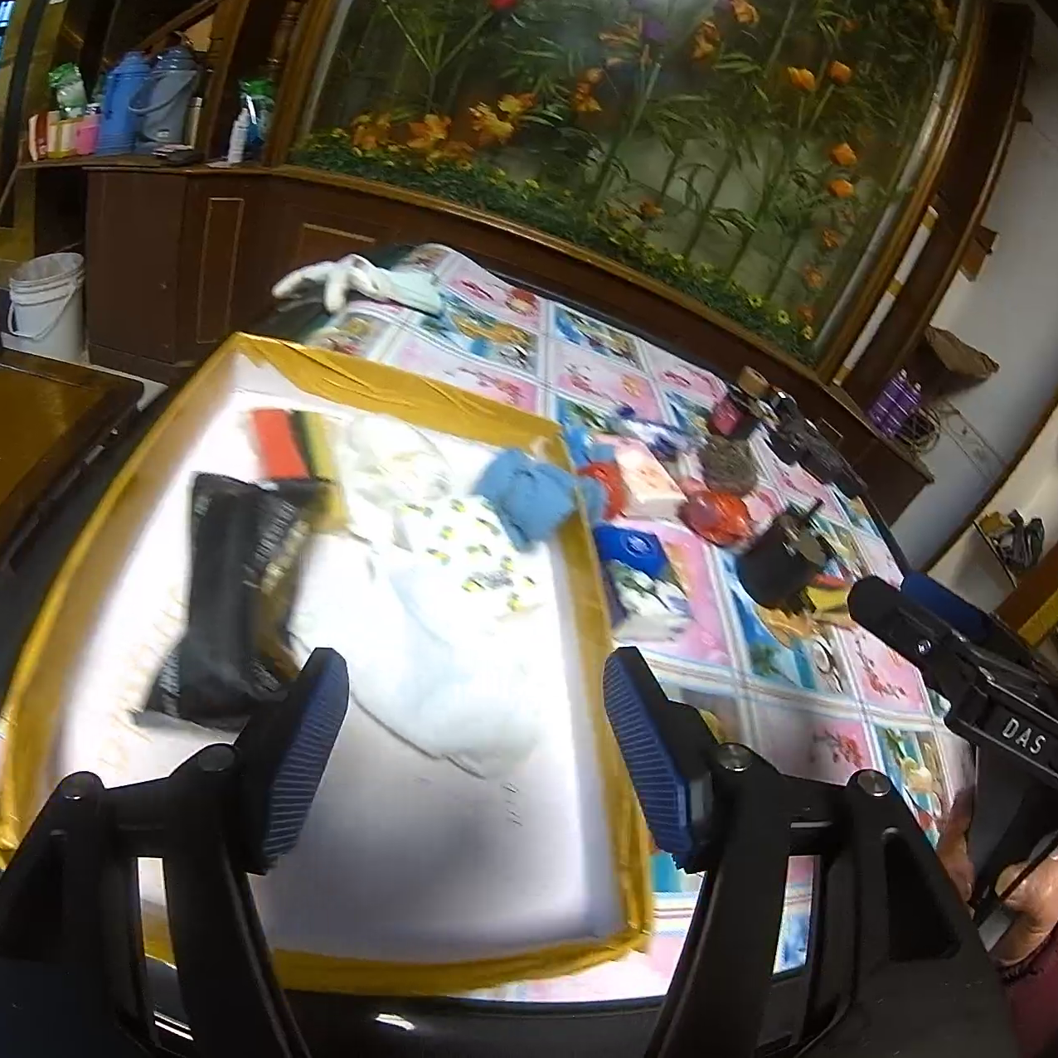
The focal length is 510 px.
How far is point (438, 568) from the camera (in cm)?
24.1
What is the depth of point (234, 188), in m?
1.085
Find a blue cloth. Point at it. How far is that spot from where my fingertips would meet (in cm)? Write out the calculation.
Where the fingertips would meet: pixel (473, 658), depth ≈ 13.1 cm
Blue cloth: pixel (530, 494), depth ≈ 28.0 cm
Forward = object depth - fingertip depth = 28.0 - 13.1 = 14.9 cm
Right of the fingertips ≈ 3.1 cm
Down from the fingertips ≈ -5.2 cm
Distance = sqrt(forward^2 + right^2 + down^2) = sqrt(14.9^2 + 3.1^2 + (-5.2)^2) = 16.1 cm
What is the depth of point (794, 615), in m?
0.361
